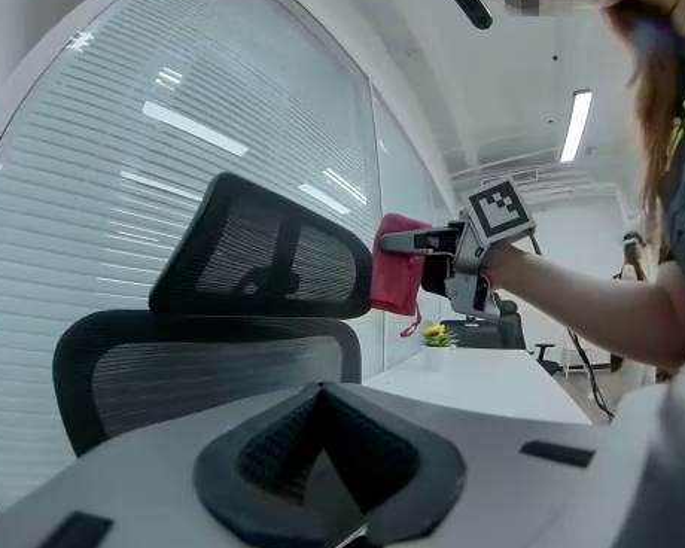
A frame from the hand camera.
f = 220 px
* **camera-to-point (420, 277) distance:** 0.317m
* **point (271, 87) depth (from camera):** 0.518m
* **d(point (137, 319), the headrest @ (261, 262)):** 0.165m
* **point (218, 151) compared to the headrest @ (261, 262), nearer:** the headrest @ (261, 262)
* **point (429, 171) depth value:** 2.066m
* **less depth (point (380, 171) vs point (137, 319)):** point (137, 319)
* **depth to point (380, 280):** 0.316m
